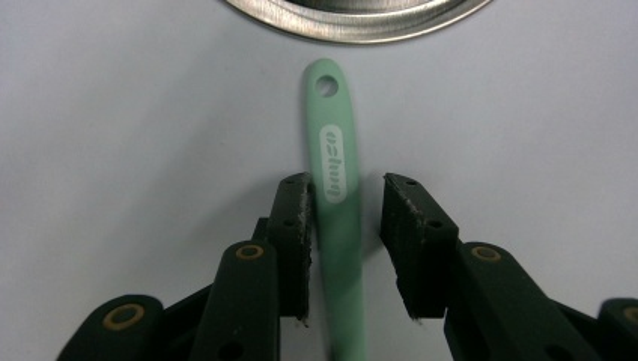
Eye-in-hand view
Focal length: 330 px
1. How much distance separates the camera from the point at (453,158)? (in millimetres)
about 115 millimetres
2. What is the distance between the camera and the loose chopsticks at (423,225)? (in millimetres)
loose chopsticks not visible
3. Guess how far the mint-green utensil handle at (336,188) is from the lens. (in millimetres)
about 111 millimetres
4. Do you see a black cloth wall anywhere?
nope
